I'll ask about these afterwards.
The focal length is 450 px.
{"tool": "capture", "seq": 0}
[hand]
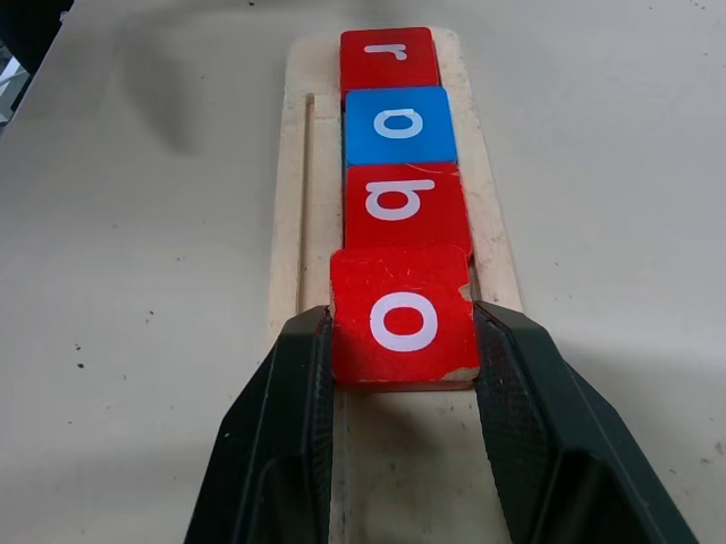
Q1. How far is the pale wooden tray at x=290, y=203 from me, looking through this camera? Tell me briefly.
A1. Depth: 0.126 metres.

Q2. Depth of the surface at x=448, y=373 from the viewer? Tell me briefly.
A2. Close to 0.087 metres.

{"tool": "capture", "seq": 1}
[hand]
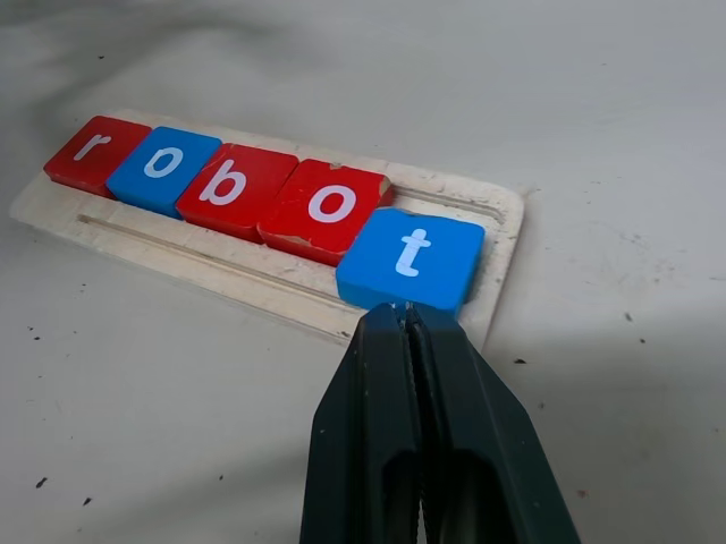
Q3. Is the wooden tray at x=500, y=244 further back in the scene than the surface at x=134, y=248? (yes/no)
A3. no

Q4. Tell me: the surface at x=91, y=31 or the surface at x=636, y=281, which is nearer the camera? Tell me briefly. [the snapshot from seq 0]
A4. The surface at x=636, y=281 is nearer the lens.

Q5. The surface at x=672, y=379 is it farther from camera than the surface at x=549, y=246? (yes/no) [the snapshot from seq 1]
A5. no

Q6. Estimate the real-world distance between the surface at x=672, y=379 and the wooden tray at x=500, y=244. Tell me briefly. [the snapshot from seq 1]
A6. My estimate is 0.051 metres.

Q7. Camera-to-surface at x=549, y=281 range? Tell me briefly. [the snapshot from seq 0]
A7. Close to 0.111 metres.

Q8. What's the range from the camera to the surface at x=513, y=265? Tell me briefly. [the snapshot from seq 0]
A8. Its depth is about 0.113 metres.

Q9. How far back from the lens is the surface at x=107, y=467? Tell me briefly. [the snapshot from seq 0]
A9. It's 0.095 metres away.

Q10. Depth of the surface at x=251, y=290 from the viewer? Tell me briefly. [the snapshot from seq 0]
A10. About 0.115 metres from the camera.

